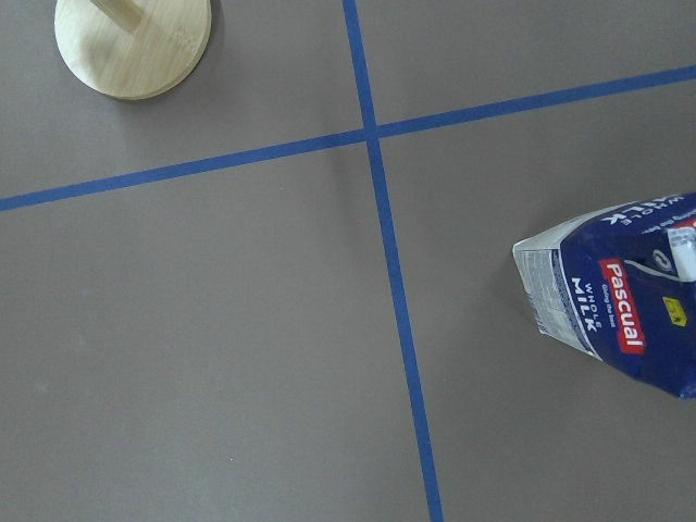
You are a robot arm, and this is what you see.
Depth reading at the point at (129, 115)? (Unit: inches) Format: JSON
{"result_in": 16}

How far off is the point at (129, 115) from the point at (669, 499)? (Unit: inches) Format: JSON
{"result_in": 20}

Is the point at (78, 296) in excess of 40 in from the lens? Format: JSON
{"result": false}

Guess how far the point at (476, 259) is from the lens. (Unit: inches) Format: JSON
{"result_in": 15}

